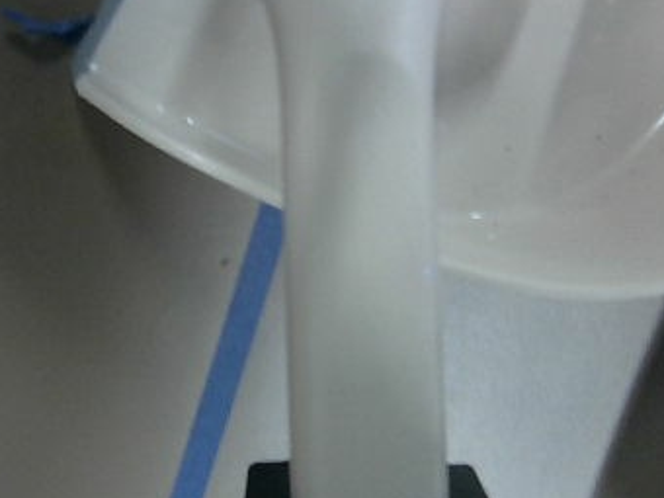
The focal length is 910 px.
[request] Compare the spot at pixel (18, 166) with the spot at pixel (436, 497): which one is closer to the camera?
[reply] the spot at pixel (436, 497)
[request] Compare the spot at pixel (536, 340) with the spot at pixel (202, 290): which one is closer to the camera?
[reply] the spot at pixel (202, 290)
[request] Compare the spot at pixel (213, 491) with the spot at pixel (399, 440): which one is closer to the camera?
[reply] the spot at pixel (399, 440)
